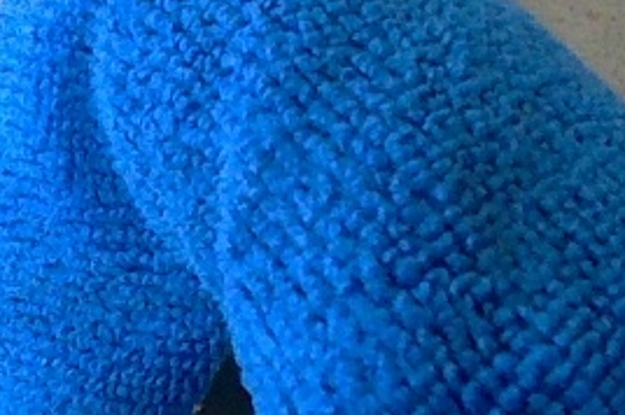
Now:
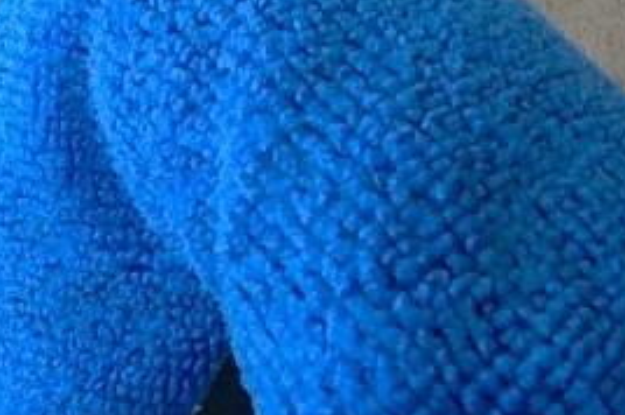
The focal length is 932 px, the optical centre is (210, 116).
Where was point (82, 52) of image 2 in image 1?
moved
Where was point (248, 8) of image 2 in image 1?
moved
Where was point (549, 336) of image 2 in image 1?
on the gripper
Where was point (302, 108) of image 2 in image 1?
moved
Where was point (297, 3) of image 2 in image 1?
moved
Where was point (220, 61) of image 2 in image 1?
moved
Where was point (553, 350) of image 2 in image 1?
on the gripper
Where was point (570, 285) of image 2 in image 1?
on the gripper
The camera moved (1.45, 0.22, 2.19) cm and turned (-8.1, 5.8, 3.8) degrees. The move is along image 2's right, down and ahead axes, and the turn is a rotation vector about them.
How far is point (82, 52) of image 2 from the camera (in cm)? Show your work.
Same point in image 1: it moved, so can't triangulate
Depth by eye ≈ 9.0 cm
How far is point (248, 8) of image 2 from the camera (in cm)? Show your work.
Same point in image 1: it moved, so can't triangulate
Depth by eye ≈ 7.7 cm
